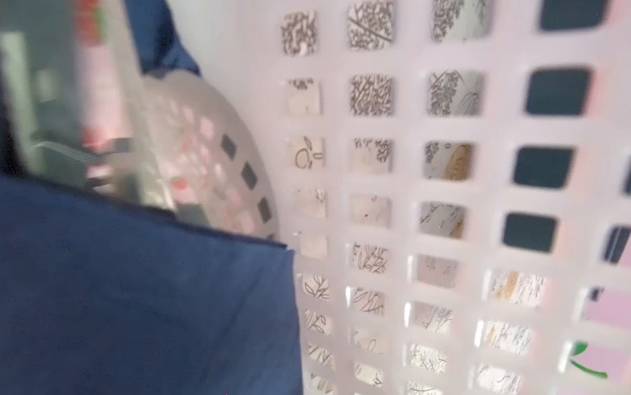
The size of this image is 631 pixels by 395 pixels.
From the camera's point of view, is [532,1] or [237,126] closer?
[532,1]

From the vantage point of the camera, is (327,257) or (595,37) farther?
(327,257)

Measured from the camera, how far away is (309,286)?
9.9 cm

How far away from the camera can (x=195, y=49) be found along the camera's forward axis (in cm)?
7.8

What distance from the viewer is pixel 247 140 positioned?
91 mm

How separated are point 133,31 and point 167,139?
0.018 metres

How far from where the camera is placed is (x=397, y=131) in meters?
0.076

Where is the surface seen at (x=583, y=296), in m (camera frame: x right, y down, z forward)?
(0.049, 0.018, 0.071)

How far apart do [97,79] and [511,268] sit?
83 mm

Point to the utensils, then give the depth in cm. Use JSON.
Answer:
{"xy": [42, 79], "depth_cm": 5.7}

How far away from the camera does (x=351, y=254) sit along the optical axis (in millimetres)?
92

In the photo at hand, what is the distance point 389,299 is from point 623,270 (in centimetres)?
4.3

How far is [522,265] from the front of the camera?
0.072 metres

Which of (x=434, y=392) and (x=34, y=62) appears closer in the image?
(x=34, y=62)

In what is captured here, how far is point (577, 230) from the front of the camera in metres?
0.067

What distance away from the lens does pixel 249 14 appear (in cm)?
8.2

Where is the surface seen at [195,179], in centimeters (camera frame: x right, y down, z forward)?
(-2.6, -0.3, 7.9)

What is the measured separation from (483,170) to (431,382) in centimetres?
5.2
